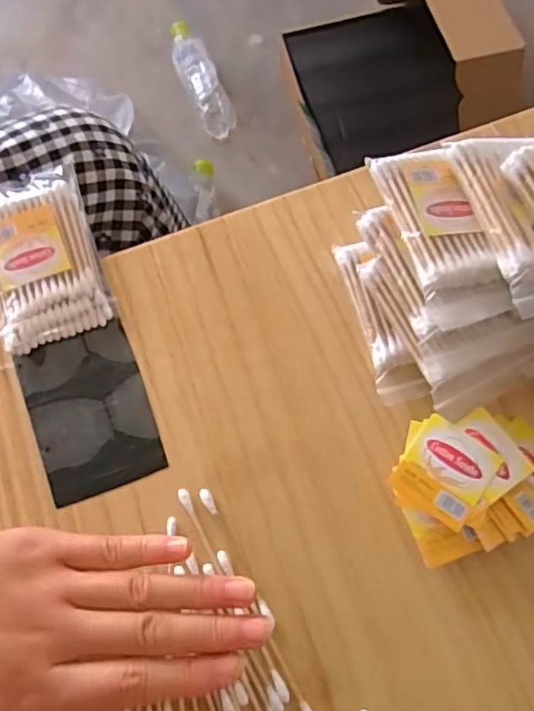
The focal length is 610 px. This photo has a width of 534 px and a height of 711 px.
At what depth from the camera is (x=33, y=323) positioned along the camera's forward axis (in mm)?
329

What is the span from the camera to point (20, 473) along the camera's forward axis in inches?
12.20

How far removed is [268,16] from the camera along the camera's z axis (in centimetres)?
111.2

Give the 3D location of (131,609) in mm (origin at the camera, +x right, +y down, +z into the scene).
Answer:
(-57, 106, 253)

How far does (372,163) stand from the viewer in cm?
30.3

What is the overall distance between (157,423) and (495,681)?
0.202 metres

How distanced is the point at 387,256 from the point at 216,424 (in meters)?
0.123

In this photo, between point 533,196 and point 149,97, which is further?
point 149,97

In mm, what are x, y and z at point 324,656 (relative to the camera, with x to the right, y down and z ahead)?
(27, 140, 282)

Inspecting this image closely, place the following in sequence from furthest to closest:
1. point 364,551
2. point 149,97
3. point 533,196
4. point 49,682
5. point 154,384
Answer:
point 149,97 > point 154,384 > point 364,551 > point 533,196 > point 49,682

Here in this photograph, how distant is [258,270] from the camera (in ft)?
1.165

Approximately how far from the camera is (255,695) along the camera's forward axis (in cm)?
27.4

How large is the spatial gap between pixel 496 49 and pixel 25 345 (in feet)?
1.929

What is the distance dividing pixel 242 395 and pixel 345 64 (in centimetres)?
80.7

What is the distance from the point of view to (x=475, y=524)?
0.285 meters

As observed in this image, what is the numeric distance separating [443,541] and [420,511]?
0.019 m

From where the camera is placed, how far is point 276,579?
11.55 inches

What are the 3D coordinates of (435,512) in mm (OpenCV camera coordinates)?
(79, 74, 287)

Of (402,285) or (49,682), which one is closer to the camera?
(49,682)

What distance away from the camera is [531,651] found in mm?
284

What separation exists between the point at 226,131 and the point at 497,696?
914 millimetres

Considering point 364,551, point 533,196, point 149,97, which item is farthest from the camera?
point 149,97

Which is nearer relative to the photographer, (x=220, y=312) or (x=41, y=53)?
(x=220, y=312)
